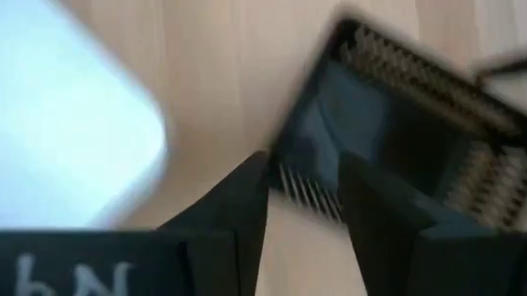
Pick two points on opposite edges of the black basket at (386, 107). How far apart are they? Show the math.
True size: about 19.8 cm
Opposite edges: (300, 95), (519, 212)
Apparent size = sqrt((519 - 300)^2 + (212 - 95)^2) = 248 px
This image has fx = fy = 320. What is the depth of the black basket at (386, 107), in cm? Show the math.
Distance = focal length * true size / apparent size = 320 * 19.8 / 248 = 25.5 cm
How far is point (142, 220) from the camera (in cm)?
21.3
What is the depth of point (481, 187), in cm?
24.3
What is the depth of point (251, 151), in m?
0.225
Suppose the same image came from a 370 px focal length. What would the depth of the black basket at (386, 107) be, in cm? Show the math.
Distance = focal length * true size / apparent size = 370 * 19.8 / 248 = 29.5 cm
